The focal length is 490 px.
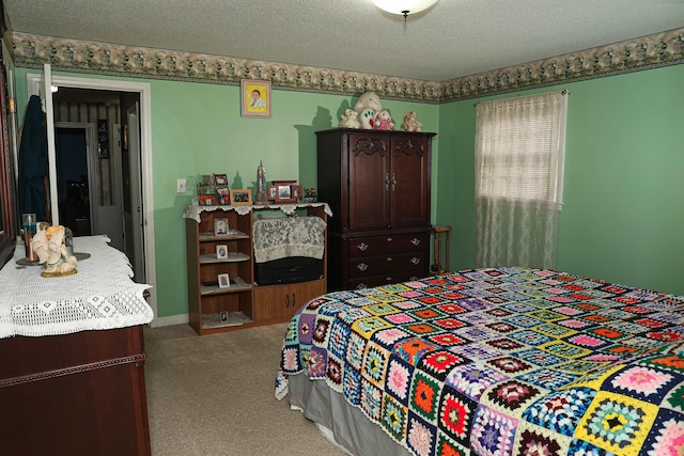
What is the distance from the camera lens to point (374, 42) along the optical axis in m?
3.85

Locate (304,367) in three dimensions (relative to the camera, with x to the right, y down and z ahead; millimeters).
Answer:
(-204, 754, 2627)

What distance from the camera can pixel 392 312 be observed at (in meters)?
2.46

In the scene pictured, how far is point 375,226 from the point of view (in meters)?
4.89

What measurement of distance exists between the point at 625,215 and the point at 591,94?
1.06 metres

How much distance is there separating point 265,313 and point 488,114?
9.81ft

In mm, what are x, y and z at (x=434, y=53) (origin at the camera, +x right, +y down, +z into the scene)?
(802, -1511, 4230)

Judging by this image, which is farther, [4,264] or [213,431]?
[213,431]

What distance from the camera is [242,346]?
3.94 meters

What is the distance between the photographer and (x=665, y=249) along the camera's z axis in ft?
12.2

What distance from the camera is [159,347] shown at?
12.9ft

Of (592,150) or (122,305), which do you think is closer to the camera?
(122,305)

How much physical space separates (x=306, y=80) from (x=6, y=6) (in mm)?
2509

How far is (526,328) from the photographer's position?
7.38 ft

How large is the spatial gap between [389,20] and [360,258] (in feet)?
7.53

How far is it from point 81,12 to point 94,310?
242cm

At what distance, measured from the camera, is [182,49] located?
4.16 metres

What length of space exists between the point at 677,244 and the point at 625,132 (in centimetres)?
95

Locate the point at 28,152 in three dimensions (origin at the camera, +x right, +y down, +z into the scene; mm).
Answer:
(-1957, -474, 3043)

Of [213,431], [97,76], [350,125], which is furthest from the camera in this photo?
[350,125]

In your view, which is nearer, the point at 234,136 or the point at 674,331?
the point at 674,331

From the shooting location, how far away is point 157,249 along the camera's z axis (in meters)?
4.36

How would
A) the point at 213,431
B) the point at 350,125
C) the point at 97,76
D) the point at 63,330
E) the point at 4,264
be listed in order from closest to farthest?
the point at 63,330
the point at 4,264
the point at 213,431
the point at 97,76
the point at 350,125
